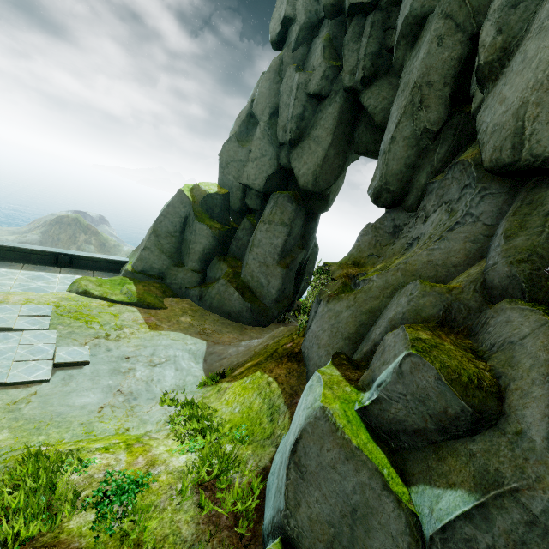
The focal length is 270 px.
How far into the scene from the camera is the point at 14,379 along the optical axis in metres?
6.38

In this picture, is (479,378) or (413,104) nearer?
(479,378)

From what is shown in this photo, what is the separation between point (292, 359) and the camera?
6.88m

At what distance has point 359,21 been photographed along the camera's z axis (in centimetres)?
1036

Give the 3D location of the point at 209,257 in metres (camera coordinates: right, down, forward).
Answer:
(-3.63, -0.94, 15.38)

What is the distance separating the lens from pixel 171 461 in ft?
15.9

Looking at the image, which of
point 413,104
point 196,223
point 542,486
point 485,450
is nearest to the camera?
point 542,486

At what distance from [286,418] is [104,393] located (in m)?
4.80

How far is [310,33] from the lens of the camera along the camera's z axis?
1308 centimetres

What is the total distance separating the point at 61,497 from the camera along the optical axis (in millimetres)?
3387

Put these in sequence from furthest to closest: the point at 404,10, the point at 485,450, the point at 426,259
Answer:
the point at 404,10 > the point at 426,259 > the point at 485,450

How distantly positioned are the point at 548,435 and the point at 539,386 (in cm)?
44

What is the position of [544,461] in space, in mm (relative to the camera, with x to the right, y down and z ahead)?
(2085, 1448, 2121)

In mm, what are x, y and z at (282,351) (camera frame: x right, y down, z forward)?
(222, 2090, 7473)

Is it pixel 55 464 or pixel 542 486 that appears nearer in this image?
pixel 542 486

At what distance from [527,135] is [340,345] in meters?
4.76

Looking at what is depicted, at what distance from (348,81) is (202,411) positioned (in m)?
12.6

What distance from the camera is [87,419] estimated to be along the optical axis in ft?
19.8

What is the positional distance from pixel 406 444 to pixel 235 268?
1239cm

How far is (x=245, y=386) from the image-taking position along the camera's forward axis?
6559 millimetres

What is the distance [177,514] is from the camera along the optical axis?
13.0 ft

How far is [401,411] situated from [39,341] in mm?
9385

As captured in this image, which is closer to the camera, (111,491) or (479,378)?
(479,378)
